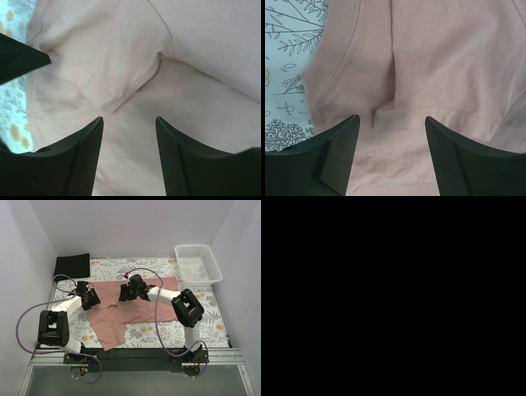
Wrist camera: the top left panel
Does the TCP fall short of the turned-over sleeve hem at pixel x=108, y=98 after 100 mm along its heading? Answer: No.
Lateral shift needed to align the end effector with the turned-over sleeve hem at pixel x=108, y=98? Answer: Relative to the jaws, the side-to-side position of the turned-over sleeve hem at pixel x=108, y=98 is 2.8 cm to the left.
